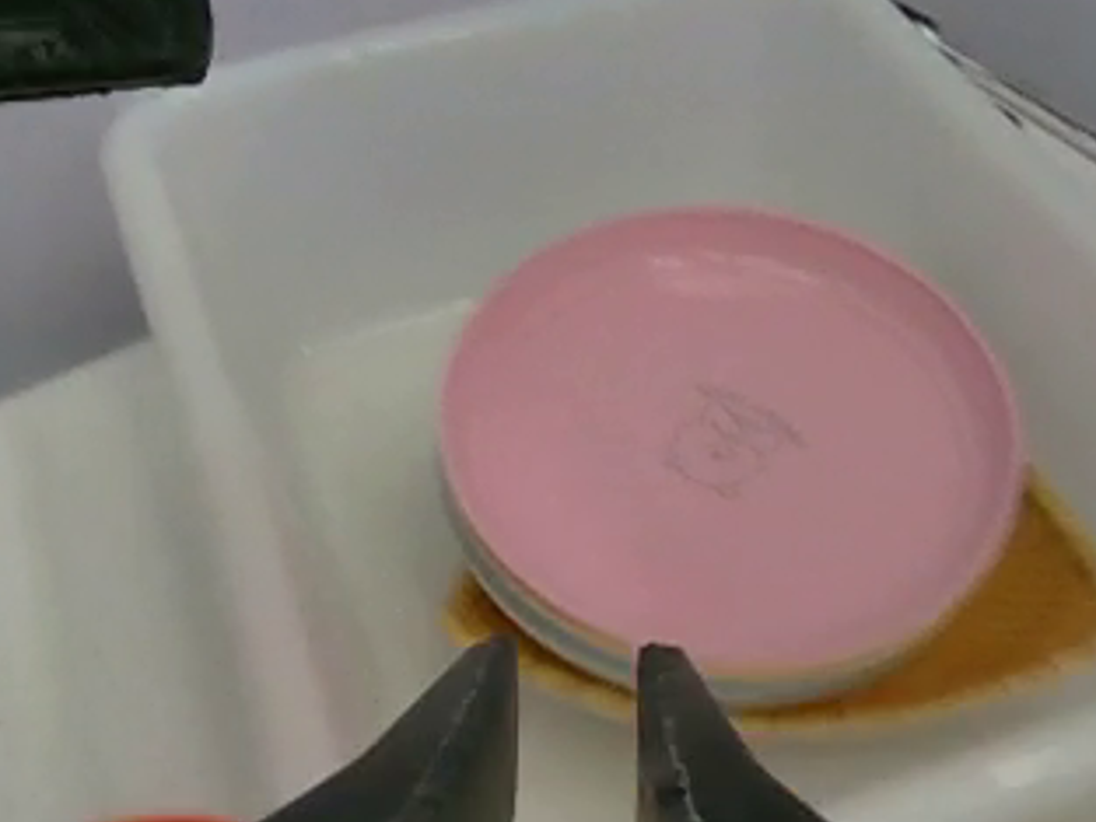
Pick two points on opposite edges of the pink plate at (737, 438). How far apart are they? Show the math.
Real size ~ 19.4 cm
Opposite edges: (458, 350), (1011, 527)
Size in the image = sqrt((1011 - 458)**2 + (527 - 350)**2) = 581 px
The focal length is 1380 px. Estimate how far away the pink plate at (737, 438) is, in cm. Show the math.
Depth = focal length * real size / size in the image = 1380 * 19.4 / 581 = 46.1 cm
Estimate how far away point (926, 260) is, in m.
0.53
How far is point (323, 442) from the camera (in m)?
0.57
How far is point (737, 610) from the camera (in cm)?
43.2
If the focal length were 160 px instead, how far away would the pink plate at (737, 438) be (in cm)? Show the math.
Depth = focal length * real size / size in the image = 160 * 19.4 / 581 = 5.3 cm
